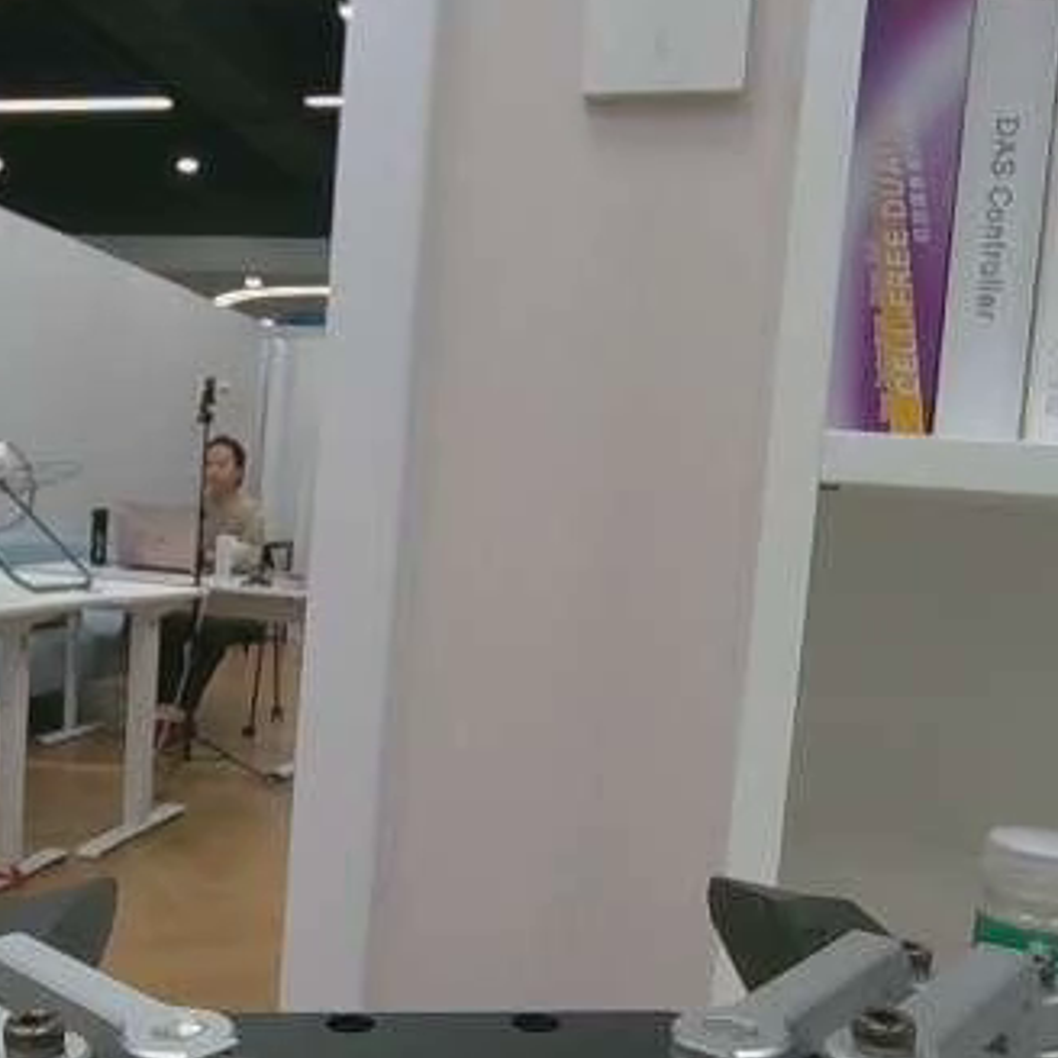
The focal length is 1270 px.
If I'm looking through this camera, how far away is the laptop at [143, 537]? That's 460.8 cm.
